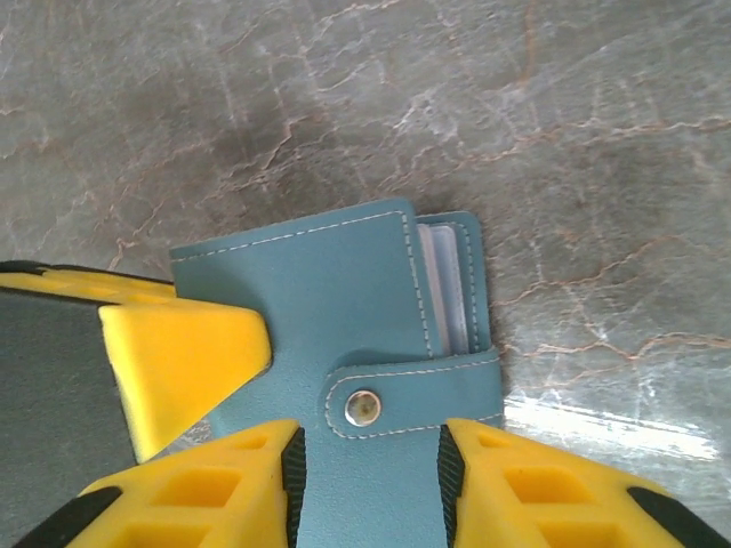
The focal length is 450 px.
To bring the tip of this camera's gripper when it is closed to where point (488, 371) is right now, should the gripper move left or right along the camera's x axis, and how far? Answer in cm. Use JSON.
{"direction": "right", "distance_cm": 3.2}

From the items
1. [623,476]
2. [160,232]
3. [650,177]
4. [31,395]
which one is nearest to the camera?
[623,476]

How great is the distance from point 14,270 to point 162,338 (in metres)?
0.06

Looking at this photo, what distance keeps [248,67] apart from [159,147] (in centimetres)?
5.5

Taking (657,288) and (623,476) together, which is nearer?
(623,476)

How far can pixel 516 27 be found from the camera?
0.12 meters

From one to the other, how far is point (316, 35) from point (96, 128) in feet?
0.39

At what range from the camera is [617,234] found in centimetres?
11.8

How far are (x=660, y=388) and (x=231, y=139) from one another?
0.16m

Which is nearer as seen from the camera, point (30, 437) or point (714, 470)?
point (30, 437)

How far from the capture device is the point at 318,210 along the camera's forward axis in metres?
0.15

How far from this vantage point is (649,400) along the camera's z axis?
0.12 m

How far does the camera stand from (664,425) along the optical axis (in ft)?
0.40

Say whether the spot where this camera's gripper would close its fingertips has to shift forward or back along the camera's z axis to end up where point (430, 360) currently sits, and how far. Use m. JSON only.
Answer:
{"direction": "forward", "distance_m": 0.029}

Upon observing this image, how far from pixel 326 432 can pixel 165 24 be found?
161 millimetres

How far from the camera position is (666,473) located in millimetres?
123

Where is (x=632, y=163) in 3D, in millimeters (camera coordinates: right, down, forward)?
(67, -27, 113)

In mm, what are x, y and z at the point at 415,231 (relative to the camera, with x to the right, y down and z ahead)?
(12, -10, 118)

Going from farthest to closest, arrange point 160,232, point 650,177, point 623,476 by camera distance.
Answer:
point 160,232 > point 650,177 > point 623,476

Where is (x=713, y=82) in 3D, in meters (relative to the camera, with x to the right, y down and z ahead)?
(0.080, -0.044, 0.104)

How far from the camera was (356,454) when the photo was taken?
0.12 metres

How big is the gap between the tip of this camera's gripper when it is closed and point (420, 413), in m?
0.03

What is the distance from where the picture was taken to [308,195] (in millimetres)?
156

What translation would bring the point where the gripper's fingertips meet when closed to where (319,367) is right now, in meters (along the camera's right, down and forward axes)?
(-0.015, -0.008, 0.031)

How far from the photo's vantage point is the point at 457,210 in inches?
5.30

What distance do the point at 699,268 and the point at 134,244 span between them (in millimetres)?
209

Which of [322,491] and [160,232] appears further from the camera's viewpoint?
[160,232]
